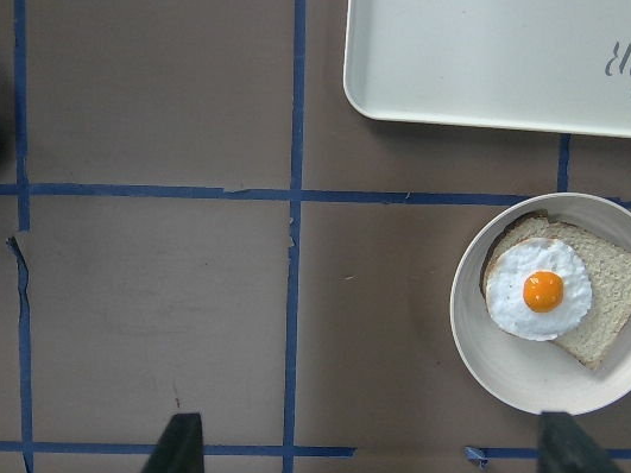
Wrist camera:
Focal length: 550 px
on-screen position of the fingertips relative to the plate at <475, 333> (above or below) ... below
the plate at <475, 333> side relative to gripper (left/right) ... right
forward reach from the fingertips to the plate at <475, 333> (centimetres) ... 33
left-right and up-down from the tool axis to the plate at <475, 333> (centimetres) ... right: 12 / down: 7
